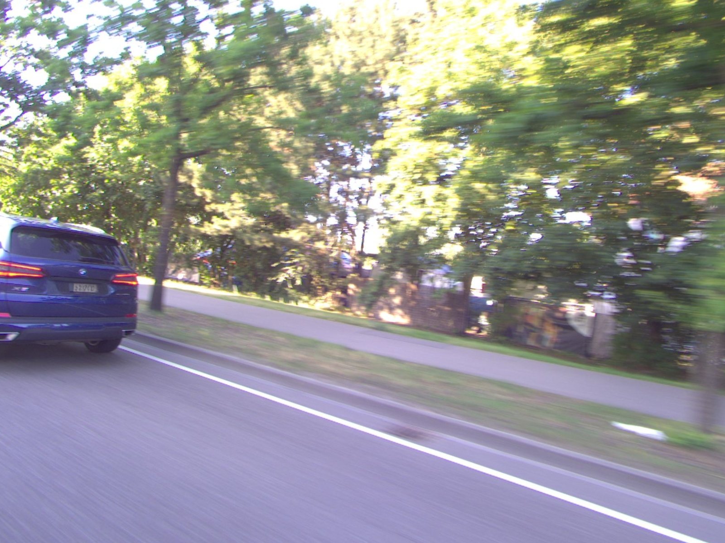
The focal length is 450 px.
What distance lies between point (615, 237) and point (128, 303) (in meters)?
9.64

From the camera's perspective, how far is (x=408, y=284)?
20.3 meters

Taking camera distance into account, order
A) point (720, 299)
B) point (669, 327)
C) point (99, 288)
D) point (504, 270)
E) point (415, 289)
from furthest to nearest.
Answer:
point (415, 289) → point (669, 327) → point (504, 270) → point (99, 288) → point (720, 299)

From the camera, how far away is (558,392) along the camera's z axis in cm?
711

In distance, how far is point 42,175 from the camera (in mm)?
26701

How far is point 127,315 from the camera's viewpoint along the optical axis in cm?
550

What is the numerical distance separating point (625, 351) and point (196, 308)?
43.9ft

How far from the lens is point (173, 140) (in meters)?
9.43

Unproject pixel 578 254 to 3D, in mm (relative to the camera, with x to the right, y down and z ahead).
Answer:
(4896, -361, 9987)

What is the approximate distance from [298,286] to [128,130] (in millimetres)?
14636

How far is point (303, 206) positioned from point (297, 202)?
14 centimetres

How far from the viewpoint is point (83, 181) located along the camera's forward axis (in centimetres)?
2559

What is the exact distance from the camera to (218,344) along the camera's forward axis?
770 centimetres

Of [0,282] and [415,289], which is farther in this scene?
[415,289]

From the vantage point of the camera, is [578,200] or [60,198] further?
[60,198]

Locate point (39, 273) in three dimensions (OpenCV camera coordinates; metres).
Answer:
(-3.34, 0.02, 4.72)

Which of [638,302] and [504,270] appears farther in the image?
[504,270]

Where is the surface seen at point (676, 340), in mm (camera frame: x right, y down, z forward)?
(10216, 2168, 14214)

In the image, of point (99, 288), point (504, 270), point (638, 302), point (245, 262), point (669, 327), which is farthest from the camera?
point (245, 262)

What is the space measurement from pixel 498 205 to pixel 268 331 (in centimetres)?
728

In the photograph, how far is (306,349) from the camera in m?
8.61

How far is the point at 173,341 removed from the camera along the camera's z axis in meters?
7.57

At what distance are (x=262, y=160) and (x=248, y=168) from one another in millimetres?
537
